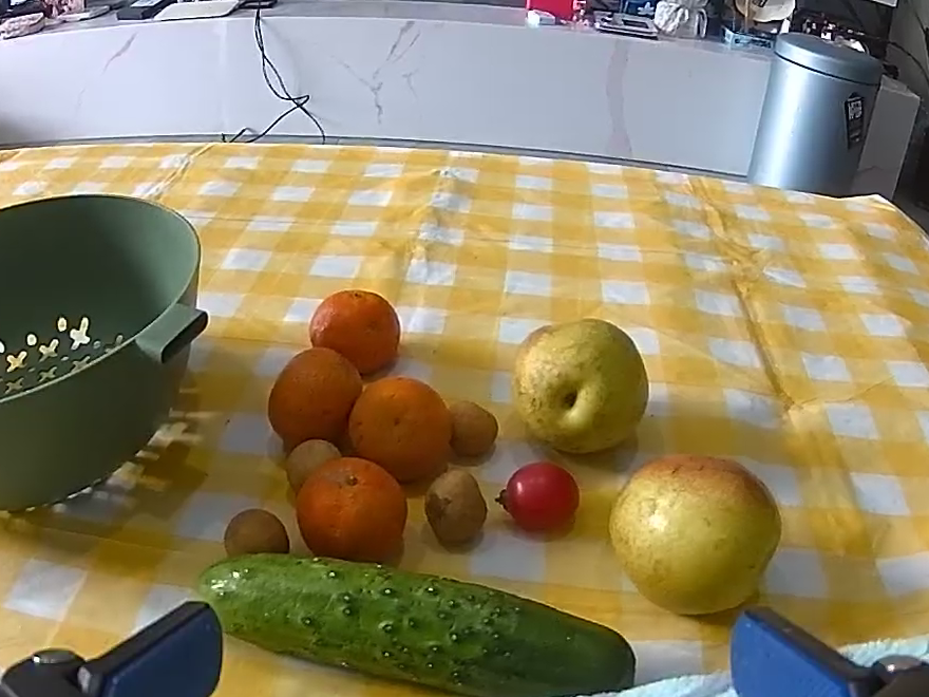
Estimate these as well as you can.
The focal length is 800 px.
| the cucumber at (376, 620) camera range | 255 millimeters. |
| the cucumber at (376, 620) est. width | 37 millimeters. |
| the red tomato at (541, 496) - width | 31 millimeters. |
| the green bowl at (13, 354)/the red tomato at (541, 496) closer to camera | The red tomato. |
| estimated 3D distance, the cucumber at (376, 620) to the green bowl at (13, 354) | 300 millimeters. |
